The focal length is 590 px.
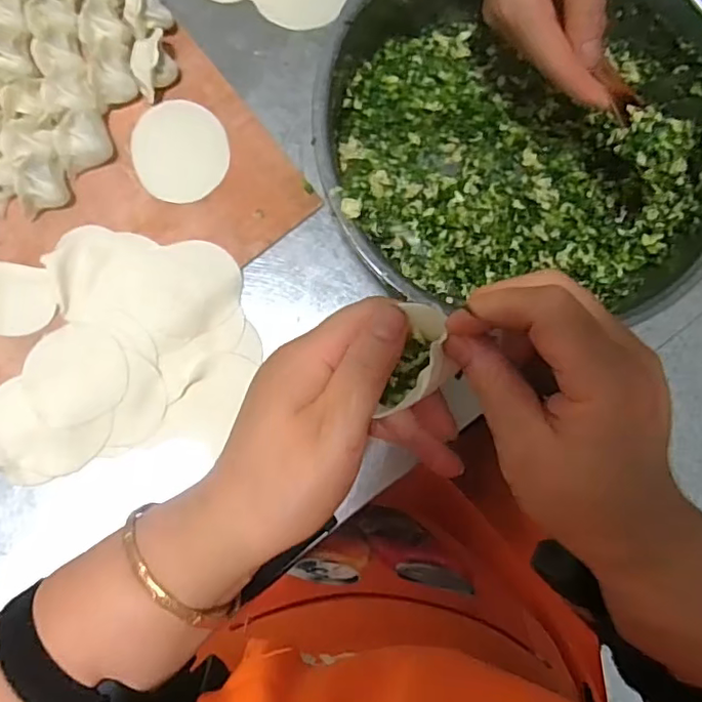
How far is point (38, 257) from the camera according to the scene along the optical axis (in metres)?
0.42

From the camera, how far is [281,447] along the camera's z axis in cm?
23.2

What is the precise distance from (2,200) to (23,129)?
0.179 feet

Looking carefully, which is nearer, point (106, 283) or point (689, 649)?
point (689, 649)

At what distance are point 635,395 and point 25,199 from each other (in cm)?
39.6

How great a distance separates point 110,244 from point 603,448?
1.170 ft

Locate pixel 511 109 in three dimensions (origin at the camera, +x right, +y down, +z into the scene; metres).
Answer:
(0.122, -0.185, 0.462)

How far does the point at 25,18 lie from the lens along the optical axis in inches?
16.27

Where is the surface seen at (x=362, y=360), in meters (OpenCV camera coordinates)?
(0.004, 0.004, 0.243)

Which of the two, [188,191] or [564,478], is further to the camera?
[188,191]

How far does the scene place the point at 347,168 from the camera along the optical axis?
0.43m

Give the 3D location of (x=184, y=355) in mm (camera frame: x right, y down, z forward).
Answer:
(-122, 3, 425)

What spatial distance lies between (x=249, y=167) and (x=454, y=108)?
0.16 meters

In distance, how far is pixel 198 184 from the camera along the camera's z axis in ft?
1.45

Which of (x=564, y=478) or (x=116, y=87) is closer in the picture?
(x=564, y=478)

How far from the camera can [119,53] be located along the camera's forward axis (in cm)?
42.0

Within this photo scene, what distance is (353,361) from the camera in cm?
24.4

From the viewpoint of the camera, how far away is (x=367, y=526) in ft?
1.65

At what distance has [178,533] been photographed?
24.1cm

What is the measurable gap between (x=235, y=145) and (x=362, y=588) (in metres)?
0.34

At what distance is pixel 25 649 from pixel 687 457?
1251 millimetres
